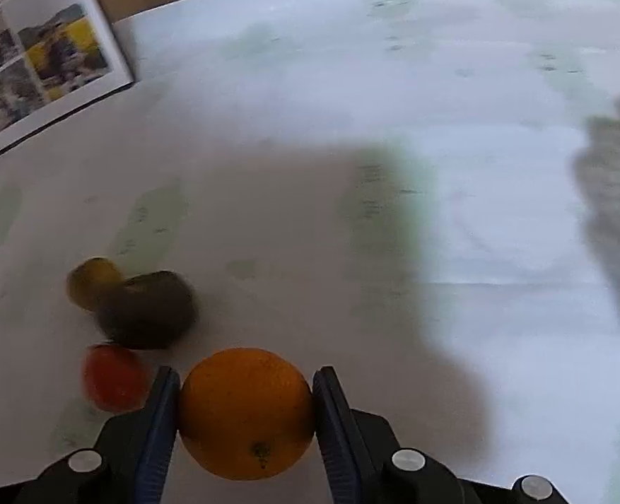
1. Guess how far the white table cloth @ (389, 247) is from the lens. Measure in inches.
7.1 in.
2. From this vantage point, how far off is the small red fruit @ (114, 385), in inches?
5.8 in.
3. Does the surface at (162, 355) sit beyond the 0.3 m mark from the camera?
No.
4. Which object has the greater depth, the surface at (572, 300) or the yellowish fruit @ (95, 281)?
The yellowish fruit @ (95, 281).
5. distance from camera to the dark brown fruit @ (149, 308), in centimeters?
15.8 cm.
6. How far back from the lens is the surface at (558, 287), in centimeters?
15.3 cm.
